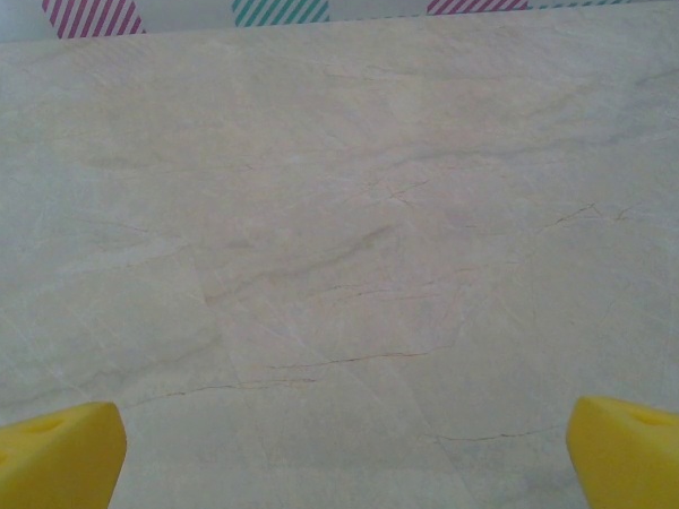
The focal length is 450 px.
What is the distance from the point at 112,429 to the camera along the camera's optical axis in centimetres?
9.0

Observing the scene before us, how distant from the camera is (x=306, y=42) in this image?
0.364 meters

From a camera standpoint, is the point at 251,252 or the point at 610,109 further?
the point at 610,109

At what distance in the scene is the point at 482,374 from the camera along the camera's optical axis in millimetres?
170

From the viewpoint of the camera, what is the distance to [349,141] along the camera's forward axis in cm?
27.2

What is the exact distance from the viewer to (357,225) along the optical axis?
226mm

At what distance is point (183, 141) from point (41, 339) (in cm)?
14.6

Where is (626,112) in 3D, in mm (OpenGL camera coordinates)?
(175, 87, -270)

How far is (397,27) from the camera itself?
36.8cm

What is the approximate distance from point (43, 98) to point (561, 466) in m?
0.403

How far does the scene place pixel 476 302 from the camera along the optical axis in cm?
19.1

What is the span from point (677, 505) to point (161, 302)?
192mm

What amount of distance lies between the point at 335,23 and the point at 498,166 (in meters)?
0.224

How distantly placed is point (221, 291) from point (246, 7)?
0.312 metres

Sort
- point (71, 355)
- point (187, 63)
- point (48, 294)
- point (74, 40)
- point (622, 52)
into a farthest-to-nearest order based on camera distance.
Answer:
1. point (74, 40)
2. point (187, 63)
3. point (622, 52)
4. point (48, 294)
5. point (71, 355)

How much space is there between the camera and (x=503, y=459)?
0.150 metres

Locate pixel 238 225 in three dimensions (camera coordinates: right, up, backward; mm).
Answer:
(-53, 15, -232)

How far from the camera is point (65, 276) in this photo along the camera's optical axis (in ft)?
0.718

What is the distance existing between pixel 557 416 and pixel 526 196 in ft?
0.380

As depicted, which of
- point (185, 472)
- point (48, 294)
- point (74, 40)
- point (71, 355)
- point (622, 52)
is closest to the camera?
point (185, 472)

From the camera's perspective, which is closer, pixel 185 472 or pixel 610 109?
pixel 185 472

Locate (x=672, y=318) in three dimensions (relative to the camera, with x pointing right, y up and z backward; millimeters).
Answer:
(136, -26, -180)

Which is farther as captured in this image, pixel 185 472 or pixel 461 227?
pixel 461 227
